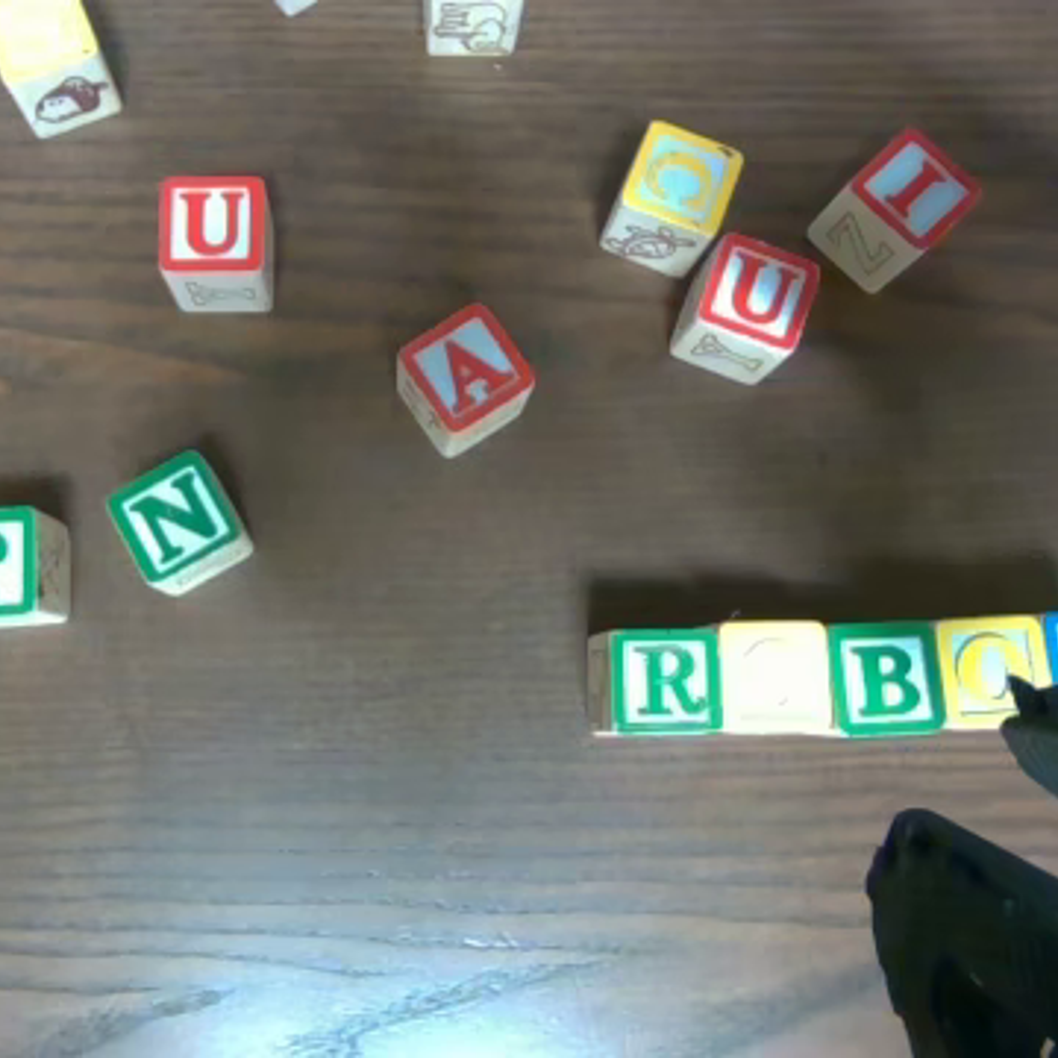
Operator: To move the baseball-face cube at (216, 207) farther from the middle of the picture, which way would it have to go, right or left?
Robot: left
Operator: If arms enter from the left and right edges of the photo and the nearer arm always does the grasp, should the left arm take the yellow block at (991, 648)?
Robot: no
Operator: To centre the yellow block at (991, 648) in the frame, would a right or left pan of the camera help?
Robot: right
